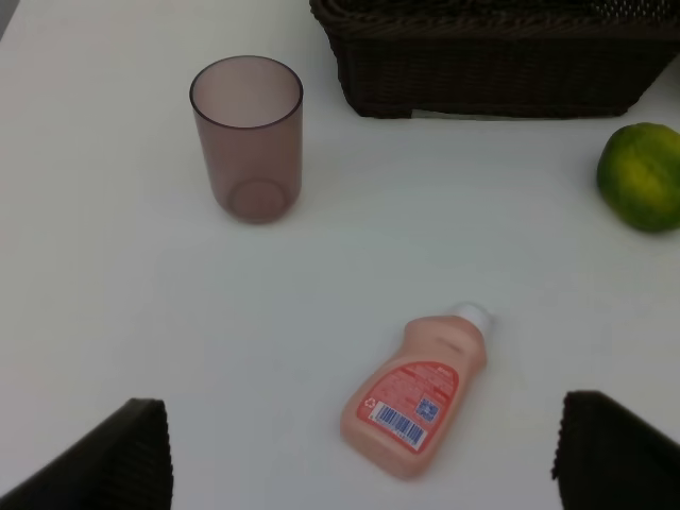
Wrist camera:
how far in front of the tool tip is the green-yellow fruit located at x=639, y=169, along the approach
A) 20.1 cm
B) 33.5 cm
C) 55.6 cm
D) 92.3 cm
B) 33.5 cm

how far in front of the tool tip is the dark brown basket located at x=558, y=58, along the approach
A) 38.9 cm
B) 78.9 cm
A) 38.9 cm

how far in front of the tool tip is the mauve cup located at x=247, y=98, along the approach
A) 80.8 cm
B) 22.4 cm
C) 52.7 cm
D) 34.3 cm
D) 34.3 cm

what's the side-to-side gap from the fingers to the green-yellow fruit located at x=639, y=169
A) left by 20.2 cm
B) right by 20.2 cm
B) right by 20.2 cm

What left-right shift would put the TCP in line with the dark brown basket located at x=558, y=58?
A) left by 15.4 cm
B) right by 15.4 cm
B) right by 15.4 cm

distance left right from fingers to the mauve cup located at x=247, y=98?
A) right by 6.8 cm
B) left by 6.8 cm
B) left by 6.8 cm

